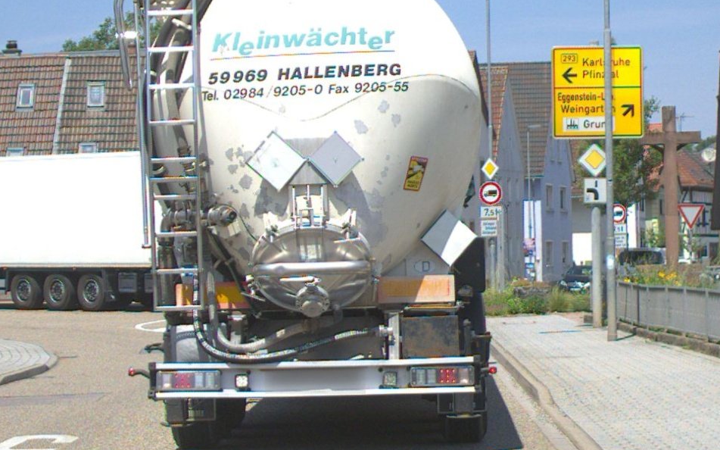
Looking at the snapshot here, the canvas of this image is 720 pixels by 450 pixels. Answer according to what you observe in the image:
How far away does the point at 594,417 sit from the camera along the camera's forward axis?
76.4 ft

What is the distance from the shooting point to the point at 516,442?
68.6 feet

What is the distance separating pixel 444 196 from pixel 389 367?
1327 mm

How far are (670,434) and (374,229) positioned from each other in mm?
3920

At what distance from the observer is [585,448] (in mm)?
19885

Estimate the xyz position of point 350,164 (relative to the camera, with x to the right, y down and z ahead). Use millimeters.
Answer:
(-70, -416, 18024)

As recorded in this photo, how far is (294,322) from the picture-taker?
20.7m

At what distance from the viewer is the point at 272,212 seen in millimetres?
17989

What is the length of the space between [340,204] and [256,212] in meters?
0.62

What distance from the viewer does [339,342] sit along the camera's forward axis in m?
18.0

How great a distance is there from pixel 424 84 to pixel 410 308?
166cm

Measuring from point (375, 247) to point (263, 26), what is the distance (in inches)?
67.2

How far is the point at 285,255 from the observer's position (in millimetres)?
17922

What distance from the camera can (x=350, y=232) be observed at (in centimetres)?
1776

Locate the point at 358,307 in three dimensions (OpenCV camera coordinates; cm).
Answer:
(-1, 58, 1831)

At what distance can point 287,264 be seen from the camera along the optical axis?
707 inches

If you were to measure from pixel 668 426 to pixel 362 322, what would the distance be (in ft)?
9.18

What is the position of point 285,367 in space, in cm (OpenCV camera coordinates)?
(-51, 97, 1779)
